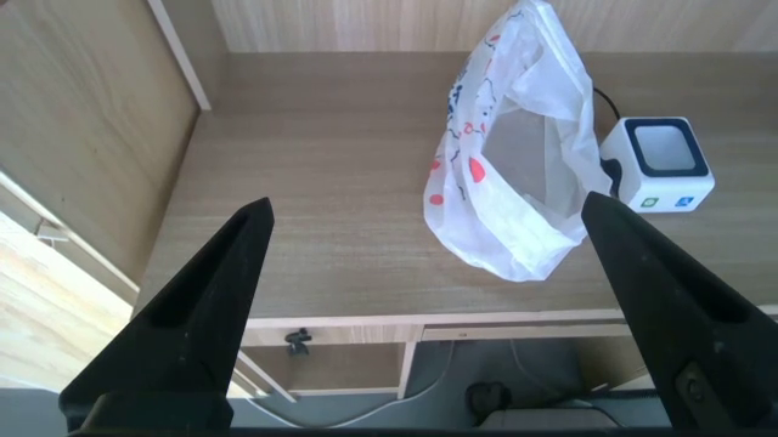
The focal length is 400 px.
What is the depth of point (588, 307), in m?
0.41
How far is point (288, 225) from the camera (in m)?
0.46
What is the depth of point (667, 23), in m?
0.62
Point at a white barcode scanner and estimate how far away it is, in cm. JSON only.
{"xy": [663, 164], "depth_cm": 45.9}
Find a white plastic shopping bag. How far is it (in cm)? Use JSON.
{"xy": [517, 158], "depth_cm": 52.7}
